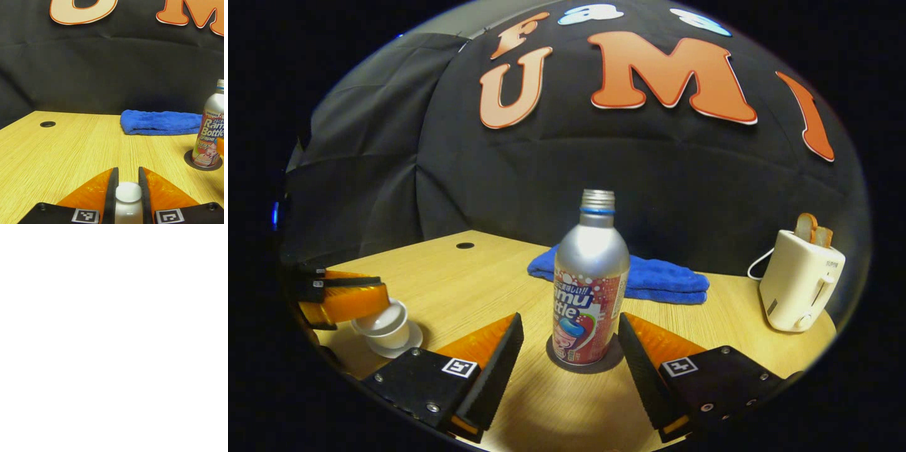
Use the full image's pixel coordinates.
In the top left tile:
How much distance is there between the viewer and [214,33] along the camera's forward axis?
368 millimetres

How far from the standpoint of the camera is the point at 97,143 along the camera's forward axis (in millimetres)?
384

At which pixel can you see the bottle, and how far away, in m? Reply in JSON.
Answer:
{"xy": [213, 128], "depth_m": 0.219}

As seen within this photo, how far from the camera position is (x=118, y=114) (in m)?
0.603

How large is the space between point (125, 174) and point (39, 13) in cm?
67.7

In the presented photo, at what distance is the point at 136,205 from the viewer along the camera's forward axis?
0.087 meters

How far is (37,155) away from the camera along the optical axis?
0.303 m

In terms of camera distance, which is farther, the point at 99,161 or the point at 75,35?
the point at 75,35

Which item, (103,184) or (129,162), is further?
(129,162)

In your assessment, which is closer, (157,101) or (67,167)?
(67,167)

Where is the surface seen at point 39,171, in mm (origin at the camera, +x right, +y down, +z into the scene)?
(-146, 133, 248)

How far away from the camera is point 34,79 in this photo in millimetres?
532

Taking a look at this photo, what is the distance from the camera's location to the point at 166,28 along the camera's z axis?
0.411 metres

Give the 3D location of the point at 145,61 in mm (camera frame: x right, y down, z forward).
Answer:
(114, -201, 482)

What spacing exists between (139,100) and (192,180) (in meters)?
0.392

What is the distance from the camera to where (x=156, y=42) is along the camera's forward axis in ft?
1.450

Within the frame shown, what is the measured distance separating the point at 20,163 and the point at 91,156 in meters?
0.166

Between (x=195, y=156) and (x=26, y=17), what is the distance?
77.7cm
